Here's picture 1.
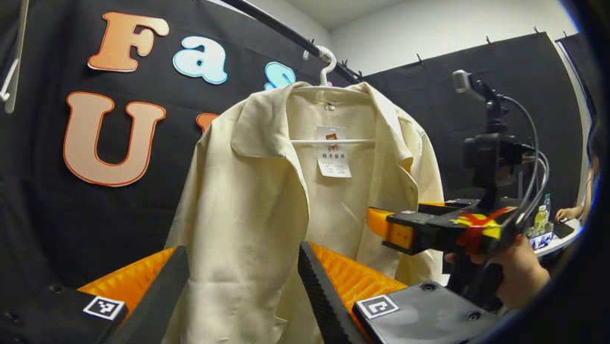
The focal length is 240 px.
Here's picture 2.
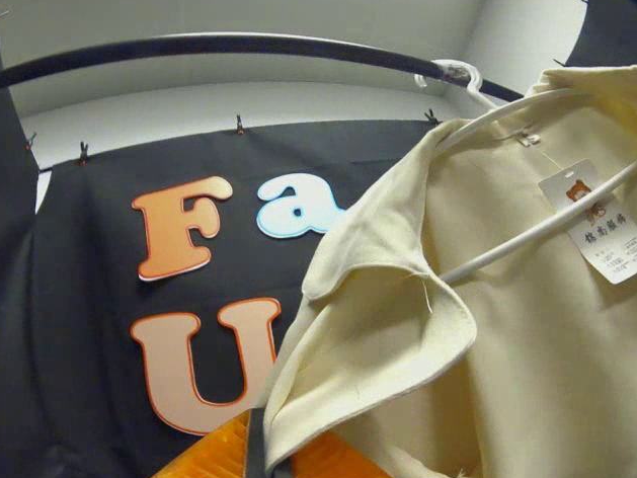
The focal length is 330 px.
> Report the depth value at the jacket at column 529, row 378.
about 14.8 cm
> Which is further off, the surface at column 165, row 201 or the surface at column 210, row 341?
the surface at column 165, row 201
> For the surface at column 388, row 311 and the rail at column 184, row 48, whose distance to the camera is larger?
the rail at column 184, row 48
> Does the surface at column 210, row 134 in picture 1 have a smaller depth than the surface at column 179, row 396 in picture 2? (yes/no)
yes
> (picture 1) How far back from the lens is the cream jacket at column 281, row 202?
about 34.5 cm
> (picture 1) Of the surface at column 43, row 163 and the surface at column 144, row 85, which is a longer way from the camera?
the surface at column 144, row 85
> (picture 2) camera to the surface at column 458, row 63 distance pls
about 25.8 cm
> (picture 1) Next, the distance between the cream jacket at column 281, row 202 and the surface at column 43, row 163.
about 70.7 cm
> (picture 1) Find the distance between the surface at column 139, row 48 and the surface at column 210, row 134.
about 68.6 cm
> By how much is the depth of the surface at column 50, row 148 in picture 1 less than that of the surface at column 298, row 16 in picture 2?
119.0 cm
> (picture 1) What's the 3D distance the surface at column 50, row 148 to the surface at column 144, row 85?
about 40.9 cm
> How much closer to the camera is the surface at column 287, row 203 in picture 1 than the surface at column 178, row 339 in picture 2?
24.5 cm
